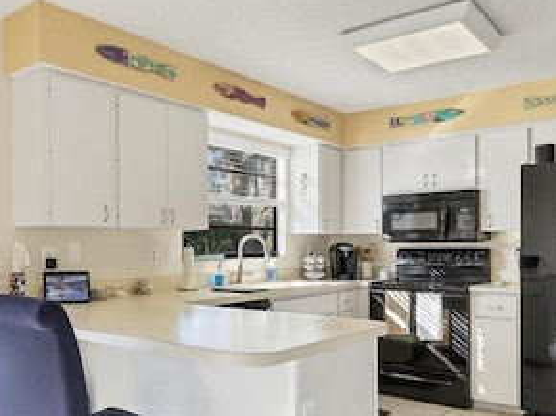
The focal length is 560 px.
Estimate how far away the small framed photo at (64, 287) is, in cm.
319.9
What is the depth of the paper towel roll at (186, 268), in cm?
405.9
